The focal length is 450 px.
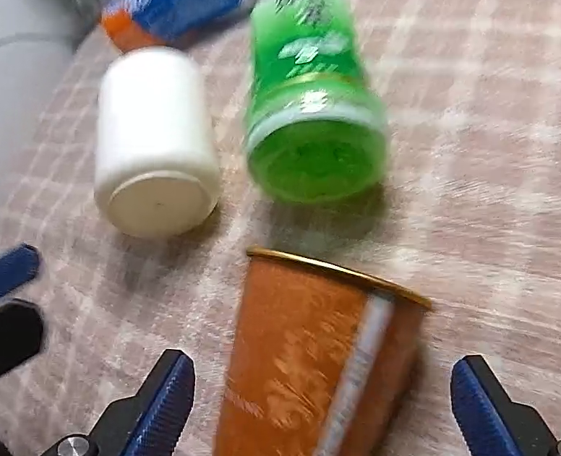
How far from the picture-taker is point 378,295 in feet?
0.420

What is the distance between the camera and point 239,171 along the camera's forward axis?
266 millimetres

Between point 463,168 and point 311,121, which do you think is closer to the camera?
point 311,121

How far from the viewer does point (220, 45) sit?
1.103 ft

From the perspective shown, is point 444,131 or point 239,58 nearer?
point 444,131

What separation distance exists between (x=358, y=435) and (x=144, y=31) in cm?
33.3

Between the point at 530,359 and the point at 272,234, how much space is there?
14.1cm

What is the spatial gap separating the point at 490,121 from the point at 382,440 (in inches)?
6.34

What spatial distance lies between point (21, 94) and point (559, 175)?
590 millimetres

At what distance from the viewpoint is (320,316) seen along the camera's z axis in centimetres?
12.9

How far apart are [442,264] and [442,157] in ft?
0.187

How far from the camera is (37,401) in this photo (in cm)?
26.9

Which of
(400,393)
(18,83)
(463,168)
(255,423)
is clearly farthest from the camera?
(18,83)

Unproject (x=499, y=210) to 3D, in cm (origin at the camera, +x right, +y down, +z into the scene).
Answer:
(9.8, -0.9, 18.4)

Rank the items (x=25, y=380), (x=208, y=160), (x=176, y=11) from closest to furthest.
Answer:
1. (x=208, y=160)
2. (x=25, y=380)
3. (x=176, y=11)

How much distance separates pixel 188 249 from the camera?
256mm

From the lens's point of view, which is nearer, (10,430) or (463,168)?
(463,168)

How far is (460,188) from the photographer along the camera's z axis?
0.197 metres

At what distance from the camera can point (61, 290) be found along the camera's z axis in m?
0.298

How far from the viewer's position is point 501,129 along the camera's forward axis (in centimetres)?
20.0

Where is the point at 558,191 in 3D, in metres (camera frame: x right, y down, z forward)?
(0.125, -0.018, 0.173)

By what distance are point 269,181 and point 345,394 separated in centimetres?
10.9

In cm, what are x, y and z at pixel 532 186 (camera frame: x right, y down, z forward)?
(11.5, -2.0, 18.0)
